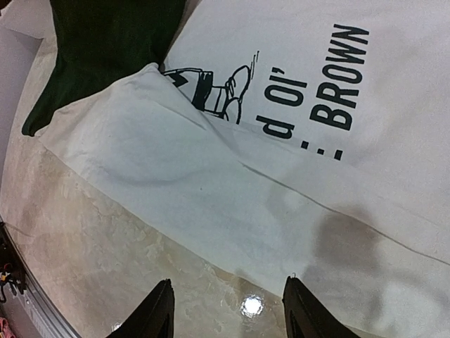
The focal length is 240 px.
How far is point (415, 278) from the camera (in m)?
0.116
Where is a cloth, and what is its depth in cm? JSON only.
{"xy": [232, 191], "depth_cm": 17.7}
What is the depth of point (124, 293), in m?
0.215
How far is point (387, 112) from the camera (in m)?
0.138
